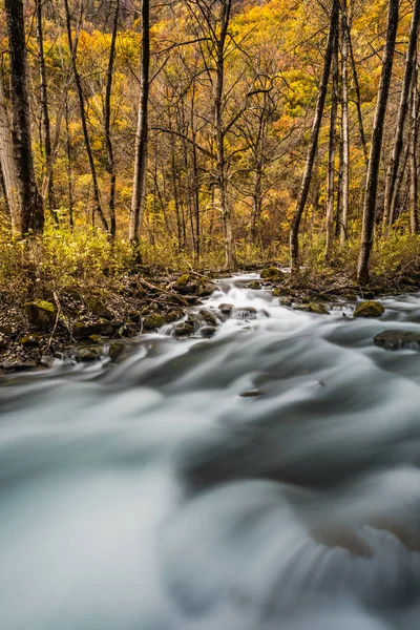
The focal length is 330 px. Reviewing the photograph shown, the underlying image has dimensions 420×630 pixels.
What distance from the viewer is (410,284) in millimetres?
8500

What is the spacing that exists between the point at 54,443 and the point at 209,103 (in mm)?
14888

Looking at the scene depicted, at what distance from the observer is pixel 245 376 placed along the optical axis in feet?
14.6

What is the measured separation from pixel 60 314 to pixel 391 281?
7615mm

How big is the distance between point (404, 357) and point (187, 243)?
17676mm

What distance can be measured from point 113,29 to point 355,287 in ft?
33.1

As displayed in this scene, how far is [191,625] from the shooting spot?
4.95 ft

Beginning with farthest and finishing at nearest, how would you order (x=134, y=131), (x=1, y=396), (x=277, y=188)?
(x=277, y=188)
(x=134, y=131)
(x=1, y=396)

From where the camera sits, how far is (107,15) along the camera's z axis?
27.3 ft

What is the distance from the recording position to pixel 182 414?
3617 mm

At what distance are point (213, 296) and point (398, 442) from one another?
15.8ft

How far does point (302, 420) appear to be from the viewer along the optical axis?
10.8 feet

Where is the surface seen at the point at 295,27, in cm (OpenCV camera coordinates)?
(249, -836, 958)

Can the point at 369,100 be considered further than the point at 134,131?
Yes

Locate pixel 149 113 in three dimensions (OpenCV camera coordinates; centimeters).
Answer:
(-275, -917, 1502)

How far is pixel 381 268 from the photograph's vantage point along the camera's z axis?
7.96m

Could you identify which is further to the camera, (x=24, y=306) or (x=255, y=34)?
(x=255, y=34)

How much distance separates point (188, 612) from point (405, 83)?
10488 mm

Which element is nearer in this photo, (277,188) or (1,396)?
(1,396)

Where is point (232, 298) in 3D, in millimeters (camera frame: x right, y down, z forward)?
(501, -361, 7301)

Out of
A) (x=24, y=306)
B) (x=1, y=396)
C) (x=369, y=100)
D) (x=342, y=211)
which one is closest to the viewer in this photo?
(x=1, y=396)

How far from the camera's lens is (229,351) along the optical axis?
5.06m

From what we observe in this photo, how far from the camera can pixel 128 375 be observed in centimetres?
433
